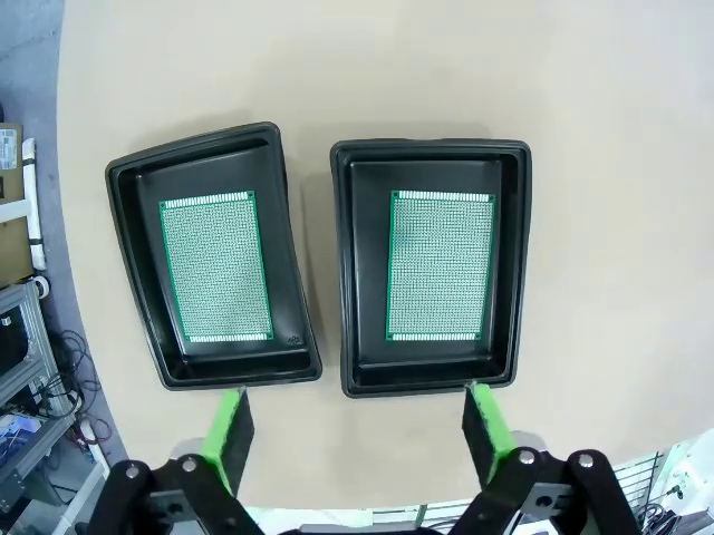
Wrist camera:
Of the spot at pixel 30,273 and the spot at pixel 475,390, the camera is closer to the spot at pixel 475,390.
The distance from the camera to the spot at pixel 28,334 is 1.094 metres.
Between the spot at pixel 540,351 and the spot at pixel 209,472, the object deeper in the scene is the spot at pixel 540,351.
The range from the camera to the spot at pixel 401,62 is 0.264 metres.
